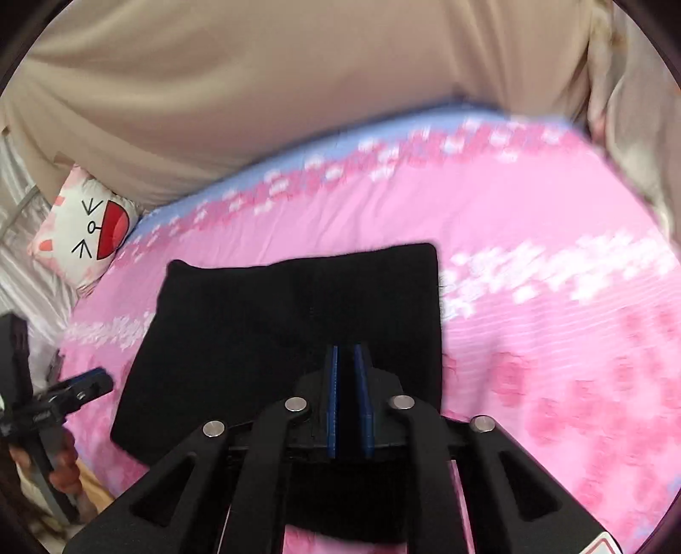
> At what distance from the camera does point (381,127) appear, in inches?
17.9 in
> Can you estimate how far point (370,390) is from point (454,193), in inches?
11.5 in
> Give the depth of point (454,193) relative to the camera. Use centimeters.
29.6 cm
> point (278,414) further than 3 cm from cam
Yep
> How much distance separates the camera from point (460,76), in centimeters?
32.4 cm
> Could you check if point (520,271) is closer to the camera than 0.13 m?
Nope
